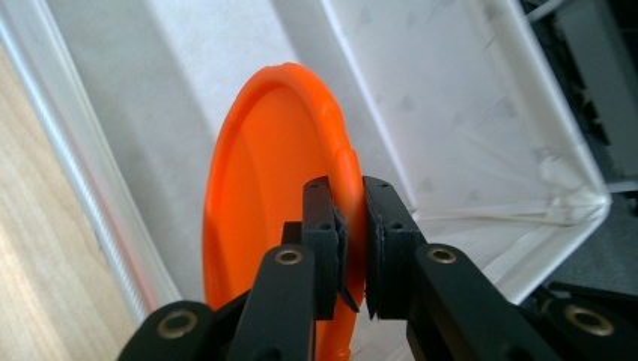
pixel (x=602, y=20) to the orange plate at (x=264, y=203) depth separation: 101.4 cm.
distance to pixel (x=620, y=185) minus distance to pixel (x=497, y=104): 99.4 cm.
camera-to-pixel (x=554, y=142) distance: 24.0 cm.
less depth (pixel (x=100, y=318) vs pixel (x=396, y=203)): Pixel (x=396, y=203).
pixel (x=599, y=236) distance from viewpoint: 164.6 cm.
